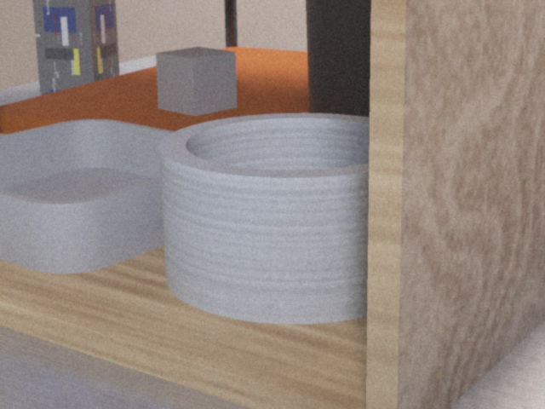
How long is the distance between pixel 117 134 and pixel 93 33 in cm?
26.1

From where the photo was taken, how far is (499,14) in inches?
10.84

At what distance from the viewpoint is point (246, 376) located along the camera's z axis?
0.953 feet

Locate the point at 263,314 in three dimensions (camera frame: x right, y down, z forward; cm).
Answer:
(-0.3, 3.5, 32.5)

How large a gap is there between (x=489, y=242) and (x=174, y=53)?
1.170 ft

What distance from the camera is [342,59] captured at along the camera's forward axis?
0.527m

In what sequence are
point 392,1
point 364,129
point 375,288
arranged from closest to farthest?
1. point 392,1
2. point 375,288
3. point 364,129

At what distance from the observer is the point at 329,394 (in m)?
0.279

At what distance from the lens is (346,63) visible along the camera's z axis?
0.525 meters

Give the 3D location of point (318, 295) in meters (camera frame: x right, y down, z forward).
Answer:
(0.014, 0.028, 0.322)

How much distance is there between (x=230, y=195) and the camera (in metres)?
0.317

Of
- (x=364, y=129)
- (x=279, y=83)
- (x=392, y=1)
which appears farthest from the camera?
(x=279, y=83)

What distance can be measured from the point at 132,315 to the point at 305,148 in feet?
0.336

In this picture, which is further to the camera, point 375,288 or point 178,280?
point 178,280

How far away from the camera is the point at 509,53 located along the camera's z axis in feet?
0.936

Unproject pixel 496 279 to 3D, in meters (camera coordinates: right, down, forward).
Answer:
(0.066, 0.022, 0.304)

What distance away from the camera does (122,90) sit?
68.5 cm

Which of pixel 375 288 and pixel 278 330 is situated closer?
pixel 375 288

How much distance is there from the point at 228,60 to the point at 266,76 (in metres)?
0.117

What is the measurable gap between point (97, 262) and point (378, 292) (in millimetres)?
149

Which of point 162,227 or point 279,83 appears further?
point 279,83

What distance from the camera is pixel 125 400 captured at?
0.297 m

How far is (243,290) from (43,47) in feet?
1.538
